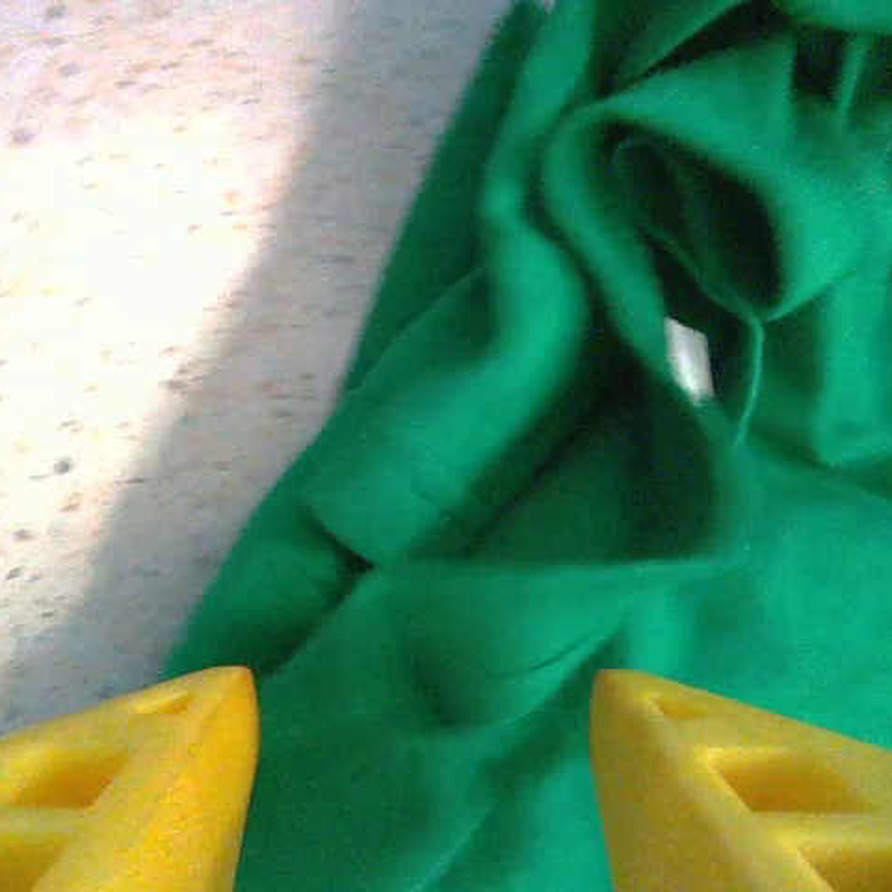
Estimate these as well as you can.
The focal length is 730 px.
Query: How far is the green cloth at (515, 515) displaced sideways from the gripper fingers? Answer in inches. Use a full sentence.
Result: Relative to the jaws, the side-to-side position of the green cloth is 0.7 in right.
Query: In this picture, how far from the camera is the green cloth? Answer in inches. Tell me briefly.
Result: The green cloth is at a depth of 5.4 in.
